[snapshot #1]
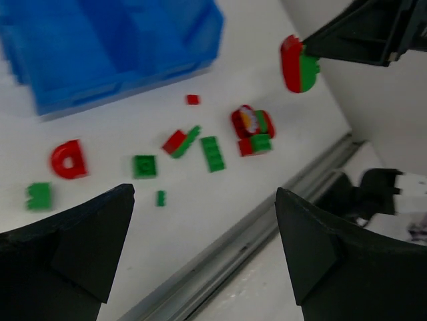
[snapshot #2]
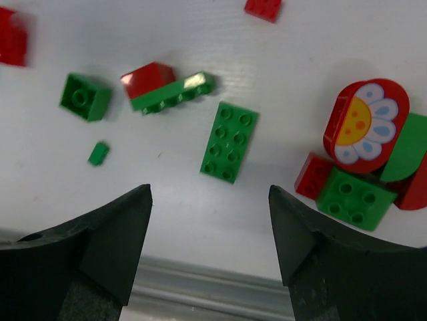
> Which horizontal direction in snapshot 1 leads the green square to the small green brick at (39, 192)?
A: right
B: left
B
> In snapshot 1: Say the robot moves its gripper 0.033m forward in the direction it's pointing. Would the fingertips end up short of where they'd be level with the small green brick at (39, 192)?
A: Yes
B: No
A
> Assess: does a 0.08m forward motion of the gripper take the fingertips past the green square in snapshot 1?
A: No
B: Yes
A
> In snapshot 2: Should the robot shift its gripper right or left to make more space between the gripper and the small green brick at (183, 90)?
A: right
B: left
A
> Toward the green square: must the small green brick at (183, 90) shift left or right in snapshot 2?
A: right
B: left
B
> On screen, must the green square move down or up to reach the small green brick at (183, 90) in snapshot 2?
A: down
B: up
B
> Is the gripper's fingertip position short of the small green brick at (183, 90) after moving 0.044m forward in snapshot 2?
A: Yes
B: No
A
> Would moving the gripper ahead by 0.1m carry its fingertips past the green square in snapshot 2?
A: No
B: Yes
B
